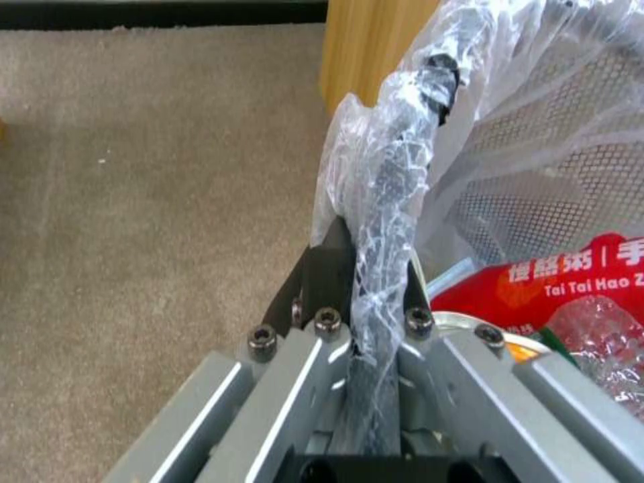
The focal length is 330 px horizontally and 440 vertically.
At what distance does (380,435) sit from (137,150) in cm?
65.9

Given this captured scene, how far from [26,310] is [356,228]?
53.4 cm

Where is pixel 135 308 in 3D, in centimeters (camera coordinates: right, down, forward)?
(-26.9, 7.2, 47.2)

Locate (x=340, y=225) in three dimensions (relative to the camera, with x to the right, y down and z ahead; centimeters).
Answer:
(0.8, -0.5, 13.4)

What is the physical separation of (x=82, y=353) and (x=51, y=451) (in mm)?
91

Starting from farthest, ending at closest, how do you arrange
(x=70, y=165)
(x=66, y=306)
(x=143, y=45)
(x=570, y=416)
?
(x=143, y=45) → (x=70, y=165) → (x=66, y=306) → (x=570, y=416)

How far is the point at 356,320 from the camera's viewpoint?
10.0cm

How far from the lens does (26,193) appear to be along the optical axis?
0.53 meters

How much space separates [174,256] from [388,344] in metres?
0.50

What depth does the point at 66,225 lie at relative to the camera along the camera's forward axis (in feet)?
1.70

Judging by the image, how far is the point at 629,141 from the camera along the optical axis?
16.3cm

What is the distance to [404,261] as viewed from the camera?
0.10m

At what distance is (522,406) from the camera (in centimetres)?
6.9

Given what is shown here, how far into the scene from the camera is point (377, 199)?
10.3 centimetres

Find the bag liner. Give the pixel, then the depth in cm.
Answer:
(383, 202), 10.2 cm

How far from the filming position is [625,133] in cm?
16.1

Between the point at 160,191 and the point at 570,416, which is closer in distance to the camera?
the point at 570,416

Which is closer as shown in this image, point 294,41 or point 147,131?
point 147,131
